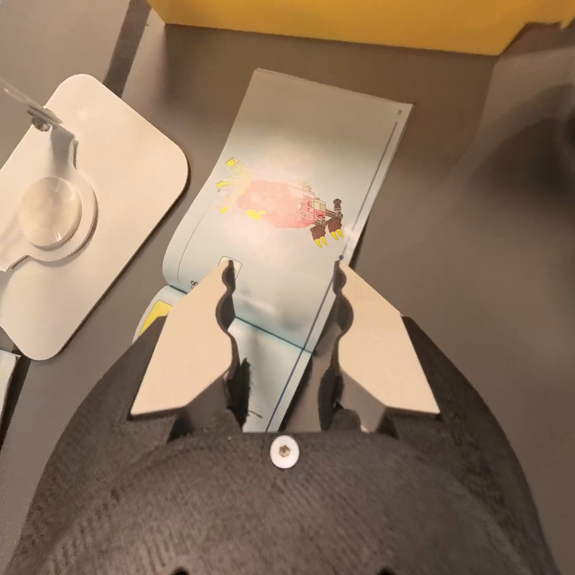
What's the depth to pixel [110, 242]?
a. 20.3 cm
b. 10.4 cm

a

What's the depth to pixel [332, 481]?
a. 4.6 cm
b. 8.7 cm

a

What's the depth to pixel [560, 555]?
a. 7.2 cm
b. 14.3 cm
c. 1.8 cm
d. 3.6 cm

b

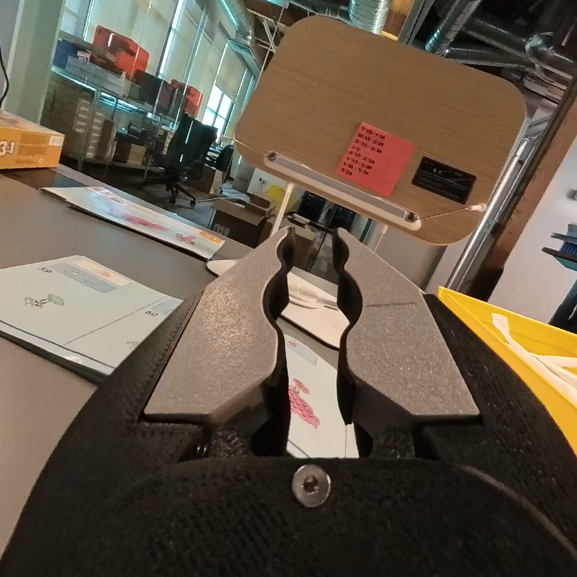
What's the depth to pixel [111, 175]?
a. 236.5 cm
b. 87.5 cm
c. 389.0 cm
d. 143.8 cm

c

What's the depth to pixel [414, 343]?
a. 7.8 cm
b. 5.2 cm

a

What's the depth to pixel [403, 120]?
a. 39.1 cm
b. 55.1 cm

a

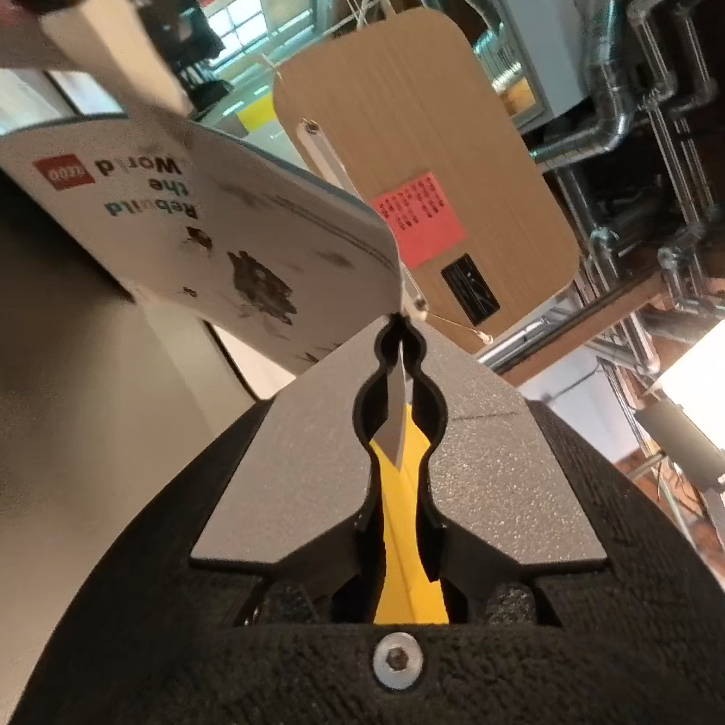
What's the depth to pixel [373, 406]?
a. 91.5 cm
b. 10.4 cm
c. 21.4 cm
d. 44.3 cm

b

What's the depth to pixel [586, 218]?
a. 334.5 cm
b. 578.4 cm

a

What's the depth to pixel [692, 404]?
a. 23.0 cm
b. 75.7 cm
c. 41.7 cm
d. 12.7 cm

b

